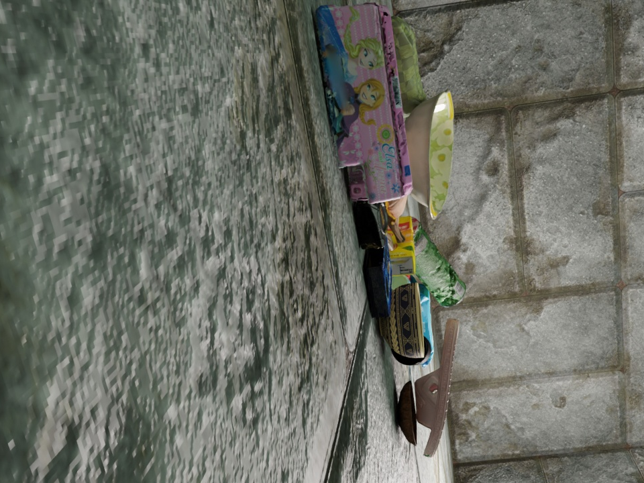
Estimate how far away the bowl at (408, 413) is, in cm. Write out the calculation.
Edges: (407, 382), (412, 444)
Actual size parallel to the image plane ≈ 10.5 cm
Size in pixels = √((412 − 407)² + (444 − 382)²) = 62 px
Focal length ≈ 620 px
Distance from the camera = focal length × actual size ÷ size in pixels = 620 × 10.5 ÷ 62 = 105.0 cm
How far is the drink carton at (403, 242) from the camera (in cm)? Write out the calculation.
Edges: (400, 217), (403, 274)
Actual size parallel to the image plane ≈ 10.1 cm
Size in pixels = √((403 − 400)² + (274 − 217)²) = 57 px
Distance from the camera = focal length × actual size ÷ size in pixels = 620 × 10.1 ÷ 57 = 109.9 cm
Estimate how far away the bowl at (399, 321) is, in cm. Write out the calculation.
Edges: (402, 285), (410, 358)
Actual size parallel to the image plane ≈ 11.1 cm
Size in pixels = √((410 − 402)² + (358 − 285)²) = 73 px
Distance from the camera = focal length × actual size ÷ size in pixels = 620 × 11.1 ÷ 73 = 94.3 cm
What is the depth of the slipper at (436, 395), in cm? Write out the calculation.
Edges: (449, 318), (429, 456)
Actual size parallel to the image plane ≈ 24.0 cm
Size in pixels = √((449 − 429)² + (456 − 318)²) = 139 px
Distance from the camera = focal length × actual size ÷ size in pixels = 620 × 24.0 ÷ 139 = 107.1 cm
